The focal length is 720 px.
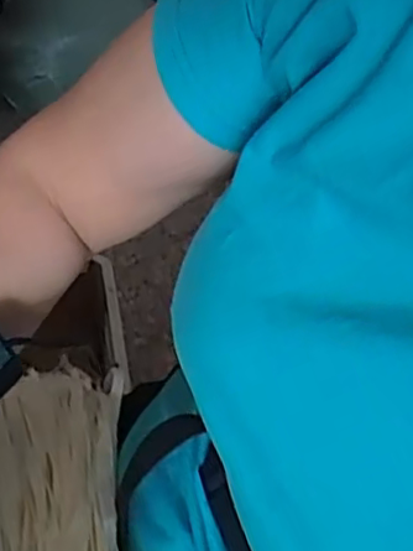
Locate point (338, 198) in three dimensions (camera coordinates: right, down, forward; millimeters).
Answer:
(42, -25, 233)

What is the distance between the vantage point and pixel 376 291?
22.0 centimetres

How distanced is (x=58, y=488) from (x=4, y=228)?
0.479 feet

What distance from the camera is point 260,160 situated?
0.264 meters

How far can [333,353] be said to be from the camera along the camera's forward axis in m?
0.228

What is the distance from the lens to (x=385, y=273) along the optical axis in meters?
0.219

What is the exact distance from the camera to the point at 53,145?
360 millimetres

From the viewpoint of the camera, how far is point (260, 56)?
269mm

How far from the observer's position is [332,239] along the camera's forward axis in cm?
23.5

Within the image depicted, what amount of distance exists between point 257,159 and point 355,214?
0.052 meters

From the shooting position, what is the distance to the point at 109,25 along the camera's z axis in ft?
4.510

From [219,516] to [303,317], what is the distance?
14.2 cm

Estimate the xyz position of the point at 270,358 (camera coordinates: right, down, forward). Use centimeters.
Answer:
(2.1, 2.7, 24.4)

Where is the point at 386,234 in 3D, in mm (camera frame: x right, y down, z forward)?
(53, -13, 219)

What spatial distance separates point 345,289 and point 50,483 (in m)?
0.240

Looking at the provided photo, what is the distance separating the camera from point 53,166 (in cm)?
35.8

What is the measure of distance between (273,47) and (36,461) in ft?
0.874
